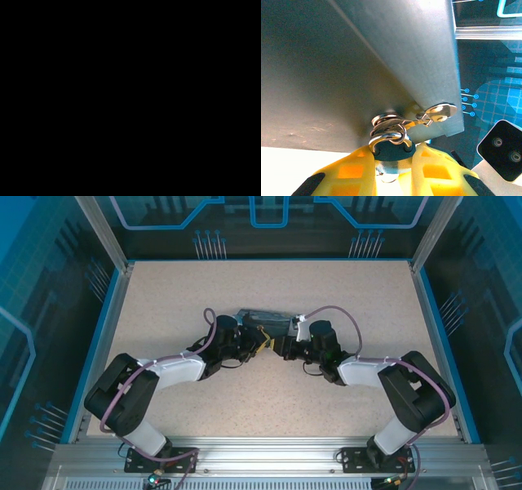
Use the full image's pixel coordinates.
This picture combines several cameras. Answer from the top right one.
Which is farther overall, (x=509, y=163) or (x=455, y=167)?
(x=509, y=163)

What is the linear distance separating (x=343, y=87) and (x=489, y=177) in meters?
0.161

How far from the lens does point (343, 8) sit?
0.028m

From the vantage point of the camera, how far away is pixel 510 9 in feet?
1.771

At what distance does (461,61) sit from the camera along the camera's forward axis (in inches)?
27.70

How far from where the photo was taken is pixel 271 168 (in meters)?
0.133

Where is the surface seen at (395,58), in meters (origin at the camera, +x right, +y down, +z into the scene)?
(0.001, -0.010, 0.040)

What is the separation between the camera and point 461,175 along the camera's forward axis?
6.1 centimetres

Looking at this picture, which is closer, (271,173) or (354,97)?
(354,97)

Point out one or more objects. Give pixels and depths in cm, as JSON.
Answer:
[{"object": "hasp", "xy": [440, 111], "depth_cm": 6.4}, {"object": "thin steel shackle", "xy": [388, 132], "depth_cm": 6.9}]

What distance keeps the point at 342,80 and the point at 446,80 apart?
0.105 feet

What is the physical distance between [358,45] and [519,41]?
0.800 meters

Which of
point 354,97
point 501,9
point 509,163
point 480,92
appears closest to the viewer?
point 354,97

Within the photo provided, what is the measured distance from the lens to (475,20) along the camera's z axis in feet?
2.077

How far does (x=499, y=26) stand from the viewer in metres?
0.627

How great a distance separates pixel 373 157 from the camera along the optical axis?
0.251 feet

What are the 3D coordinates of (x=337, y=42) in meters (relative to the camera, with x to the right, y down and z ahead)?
(-0.011, -0.012, 0.034)

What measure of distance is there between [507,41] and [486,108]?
0.285 meters
